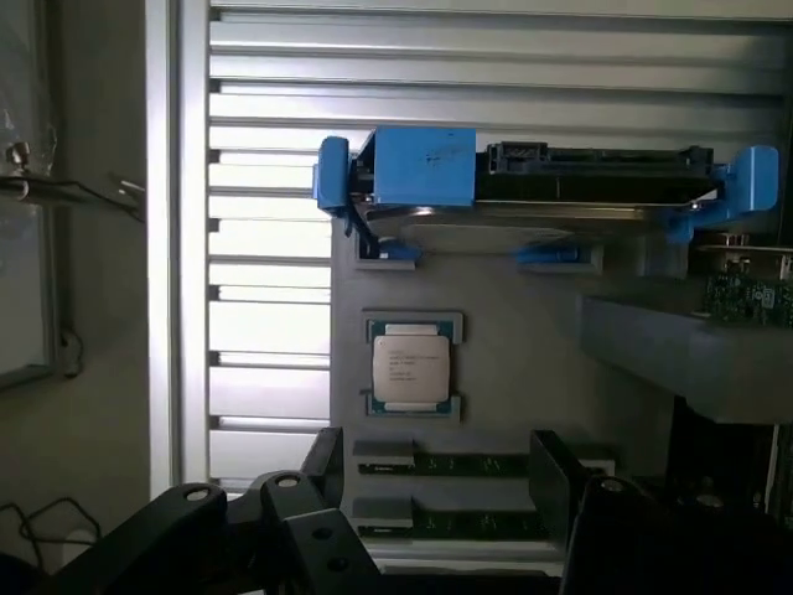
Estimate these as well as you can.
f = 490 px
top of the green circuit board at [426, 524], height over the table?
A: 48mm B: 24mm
B
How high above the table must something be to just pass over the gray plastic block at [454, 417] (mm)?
17mm.
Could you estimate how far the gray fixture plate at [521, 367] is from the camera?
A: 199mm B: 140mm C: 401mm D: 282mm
D
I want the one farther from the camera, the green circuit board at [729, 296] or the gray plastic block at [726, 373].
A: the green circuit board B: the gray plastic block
A
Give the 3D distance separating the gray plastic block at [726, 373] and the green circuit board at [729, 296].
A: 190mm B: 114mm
B
